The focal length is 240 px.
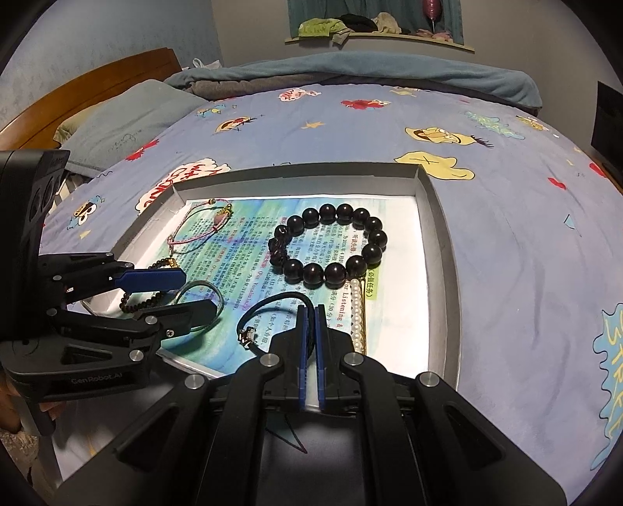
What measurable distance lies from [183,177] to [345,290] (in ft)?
1.062

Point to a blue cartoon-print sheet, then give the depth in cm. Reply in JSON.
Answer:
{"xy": [486, 241], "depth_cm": 15.7}

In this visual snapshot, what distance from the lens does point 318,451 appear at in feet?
0.286

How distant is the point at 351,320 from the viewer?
0.139 m

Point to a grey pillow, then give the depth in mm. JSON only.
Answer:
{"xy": [129, 124], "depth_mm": 609}

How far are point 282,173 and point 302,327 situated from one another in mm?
169

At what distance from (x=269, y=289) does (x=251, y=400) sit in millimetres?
110

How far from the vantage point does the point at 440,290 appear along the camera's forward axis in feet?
0.400

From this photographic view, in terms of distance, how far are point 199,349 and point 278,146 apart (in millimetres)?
329

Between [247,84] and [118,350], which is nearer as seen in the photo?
[118,350]

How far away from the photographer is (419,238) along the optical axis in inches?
6.78

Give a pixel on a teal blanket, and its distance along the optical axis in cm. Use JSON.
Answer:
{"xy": [370, 74], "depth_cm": 73.6}

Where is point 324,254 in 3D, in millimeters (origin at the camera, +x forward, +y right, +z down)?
(180, 12, -1)

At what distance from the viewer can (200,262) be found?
200mm

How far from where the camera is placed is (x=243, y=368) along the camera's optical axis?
7.5 cm

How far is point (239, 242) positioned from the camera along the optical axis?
20.9cm

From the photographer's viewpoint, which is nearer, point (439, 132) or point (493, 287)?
point (493, 287)

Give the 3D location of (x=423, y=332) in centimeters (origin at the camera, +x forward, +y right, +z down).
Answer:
(12.3, 6.6, 4.5)

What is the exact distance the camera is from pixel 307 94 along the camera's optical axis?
0.674 m

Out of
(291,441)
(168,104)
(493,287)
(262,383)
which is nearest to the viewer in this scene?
(262,383)

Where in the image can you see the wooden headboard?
(78, 90)

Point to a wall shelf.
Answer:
[373,34]
